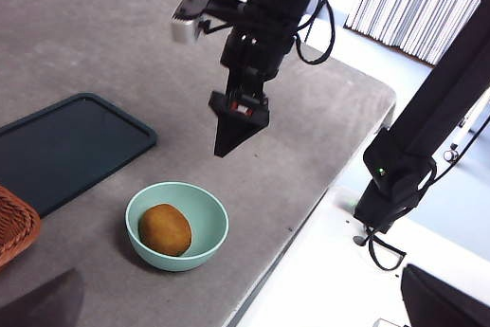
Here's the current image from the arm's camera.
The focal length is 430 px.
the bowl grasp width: 120 mm
